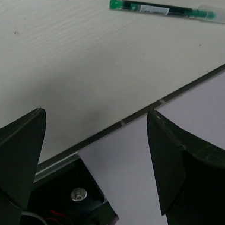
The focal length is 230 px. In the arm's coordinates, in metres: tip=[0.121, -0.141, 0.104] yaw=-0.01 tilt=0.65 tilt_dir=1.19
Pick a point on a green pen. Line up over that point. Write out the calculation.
Green pen: pixel (170, 10)
Where the gripper would land: (74, 78)
Error right in the image ≈ 0.096 m
Error up in the image ≈ 0.067 m
Image right, in the arm's axes = (cos(yaw), sin(yaw)) = (cos(-0.01), sin(-0.01)) = (1.000, -0.010)
Image up, in the arm's axes = (-sin(yaw), cos(yaw)) = (0.010, 1.000)
Move = error right * image right + error up * image up = 0.096 * (1.000, -0.010) + 0.067 * (0.010, 1.000) = (0.097, 0.066) m
Goal = tip + move = (0.121, -0.141) + (0.097, 0.066) = (0.218, -0.075) m
Distance to move = sqrt(0.097^2 + 0.066^2) = 0.117 m
Lined up to begin with (within 0.02 m)? 0.117 >= 0.02, so no
